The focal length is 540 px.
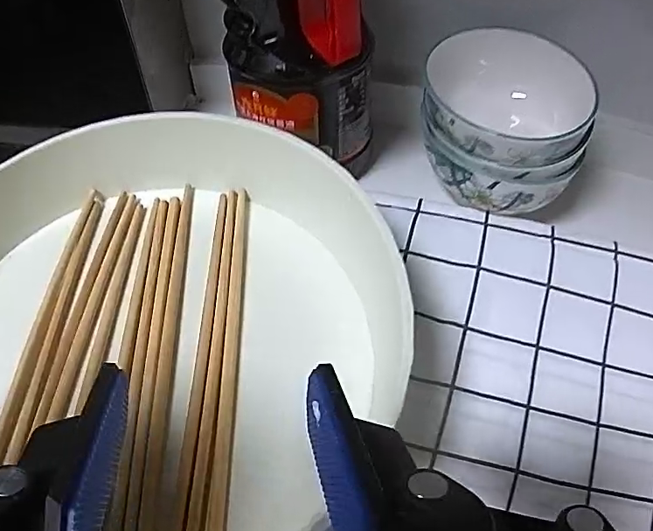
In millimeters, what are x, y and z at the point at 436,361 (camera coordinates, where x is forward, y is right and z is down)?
(301, 64, 54)

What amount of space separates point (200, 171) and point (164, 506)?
8.19 inches

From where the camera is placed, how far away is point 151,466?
0.237m

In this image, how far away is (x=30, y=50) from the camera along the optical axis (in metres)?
0.367

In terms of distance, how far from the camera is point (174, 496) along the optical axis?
228mm

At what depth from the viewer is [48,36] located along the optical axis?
0.352 meters

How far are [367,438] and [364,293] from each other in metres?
0.198

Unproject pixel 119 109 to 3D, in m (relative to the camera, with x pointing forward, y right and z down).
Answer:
(0.400, -0.164, -0.127)

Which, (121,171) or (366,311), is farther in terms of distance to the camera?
(121,171)

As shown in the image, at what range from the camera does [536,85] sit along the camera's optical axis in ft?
1.087

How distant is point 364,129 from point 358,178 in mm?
41

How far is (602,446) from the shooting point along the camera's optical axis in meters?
0.266

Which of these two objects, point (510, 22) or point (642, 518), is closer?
point (642, 518)

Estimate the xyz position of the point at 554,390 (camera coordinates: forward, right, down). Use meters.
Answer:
(0.289, 0.136, 0.071)

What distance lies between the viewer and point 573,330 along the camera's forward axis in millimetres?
307

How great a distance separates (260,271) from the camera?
1.024 ft

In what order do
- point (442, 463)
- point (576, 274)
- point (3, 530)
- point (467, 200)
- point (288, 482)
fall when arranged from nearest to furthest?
point (3, 530), point (288, 482), point (442, 463), point (576, 274), point (467, 200)

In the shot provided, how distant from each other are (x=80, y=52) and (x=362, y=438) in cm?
38.2

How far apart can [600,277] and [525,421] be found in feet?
0.350

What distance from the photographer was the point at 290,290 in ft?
0.997

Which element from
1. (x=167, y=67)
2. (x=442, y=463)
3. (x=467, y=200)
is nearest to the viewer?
(x=442, y=463)

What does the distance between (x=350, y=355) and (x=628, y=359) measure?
7.12 inches

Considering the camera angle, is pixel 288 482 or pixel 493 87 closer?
pixel 288 482
